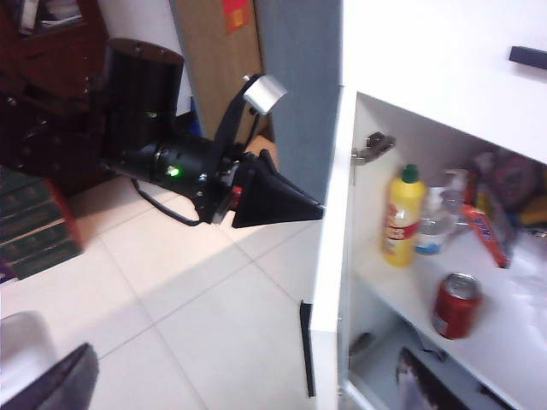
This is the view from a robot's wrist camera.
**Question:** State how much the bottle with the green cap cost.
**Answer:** Can't tell from the photo.

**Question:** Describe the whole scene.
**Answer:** A black robot arm with a pointed gripper and a small green light is near the open door of a white cabinet. Inside the cabinet are a yellow bottle, a clear bottle, a red can and some other items. The floor is covered with pale tiles, and there is wooden furniture in the background.

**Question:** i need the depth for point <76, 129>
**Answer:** Roughly 12.5 in.

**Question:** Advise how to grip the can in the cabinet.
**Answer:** Close the gripper gently around its sides so that the thin metal doesn't dent.

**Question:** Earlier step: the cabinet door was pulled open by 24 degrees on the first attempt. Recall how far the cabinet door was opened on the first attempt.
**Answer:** 24 degrees

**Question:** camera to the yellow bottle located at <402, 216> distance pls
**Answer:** Roughly 27.9 in.

